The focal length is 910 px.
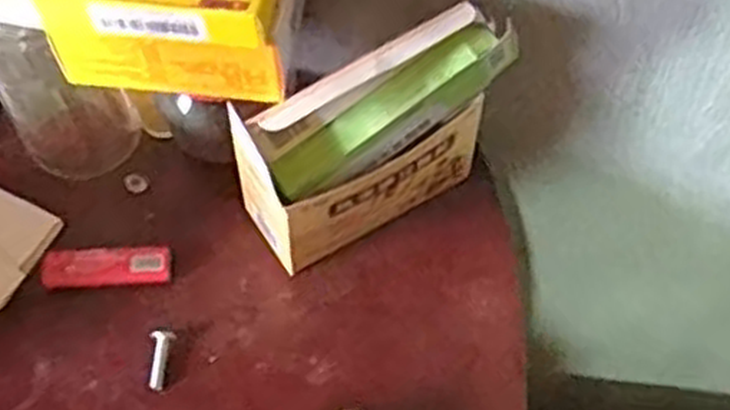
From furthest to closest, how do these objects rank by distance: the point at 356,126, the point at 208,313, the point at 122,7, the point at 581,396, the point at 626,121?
the point at 581,396
the point at 626,121
the point at 208,313
the point at 356,126
the point at 122,7

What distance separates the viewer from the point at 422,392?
0.541 m

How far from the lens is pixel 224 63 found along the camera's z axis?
0.467m

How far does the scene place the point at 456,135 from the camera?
1.785 ft

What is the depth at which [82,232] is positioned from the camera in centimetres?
59.4

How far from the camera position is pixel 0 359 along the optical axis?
54.7 cm

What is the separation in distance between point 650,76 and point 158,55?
1.016 ft

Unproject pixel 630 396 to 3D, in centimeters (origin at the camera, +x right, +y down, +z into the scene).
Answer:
(30.1, 21.7, 102.6)

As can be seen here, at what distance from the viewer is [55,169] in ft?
2.005

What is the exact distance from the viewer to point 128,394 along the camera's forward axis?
53.1 centimetres

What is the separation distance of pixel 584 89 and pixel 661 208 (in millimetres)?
169

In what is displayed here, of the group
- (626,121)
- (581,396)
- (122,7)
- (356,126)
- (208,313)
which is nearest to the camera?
(122,7)

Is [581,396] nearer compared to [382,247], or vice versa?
[382,247]

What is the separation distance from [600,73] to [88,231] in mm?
346

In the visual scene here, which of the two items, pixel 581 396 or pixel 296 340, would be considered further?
pixel 581 396

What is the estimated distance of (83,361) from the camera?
54.3cm

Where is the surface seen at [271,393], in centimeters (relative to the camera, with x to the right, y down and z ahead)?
(-5.5, 11.1, 53.9)

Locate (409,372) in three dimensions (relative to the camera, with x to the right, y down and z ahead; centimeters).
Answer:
(2.7, 10.1, 54.7)

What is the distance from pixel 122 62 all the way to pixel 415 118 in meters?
0.162

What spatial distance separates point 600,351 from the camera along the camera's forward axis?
0.965 metres

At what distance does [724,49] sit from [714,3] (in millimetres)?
43

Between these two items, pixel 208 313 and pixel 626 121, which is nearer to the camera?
pixel 208 313

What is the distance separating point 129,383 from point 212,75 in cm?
19.1
